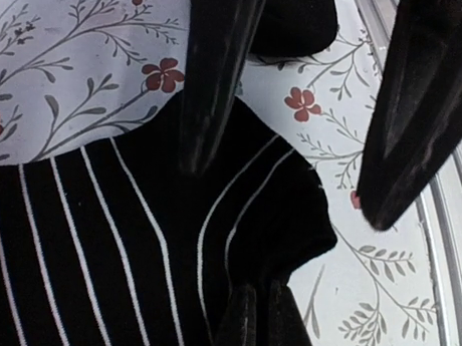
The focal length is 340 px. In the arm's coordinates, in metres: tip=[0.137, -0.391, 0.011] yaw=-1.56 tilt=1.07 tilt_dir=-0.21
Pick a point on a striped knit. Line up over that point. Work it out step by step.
Striped knit: pixel (93, 260)
Going straight down, the gripper lands at: (251, 302)
Error right in the image ≈ -0.051 m
Error up in the image ≈ 0.007 m
Image right, in the arm's axes = (cos(yaw), sin(yaw)) = (cos(-1.56), sin(-1.56)) = (0.011, -1.000)
Image up, in the arm's axes = (-sin(yaw), cos(yaw)) = (1.000, 0.011)
Move = error right * image right + error up * image up = -0.051 * (0.011, -1.000) + 0.007 * (1.000, 0.011) = (0.006, 0.051) m
Goal = tip + move = (0.137, -0.391) + (0.006, 0.051) = (0.143, -0.340) m
Distance to move = sqrt(0.006^2 + 0.051^2) = 0.051 m
Lined up before moving (within 0.02 m)? 0.051 >= 0.02, so no
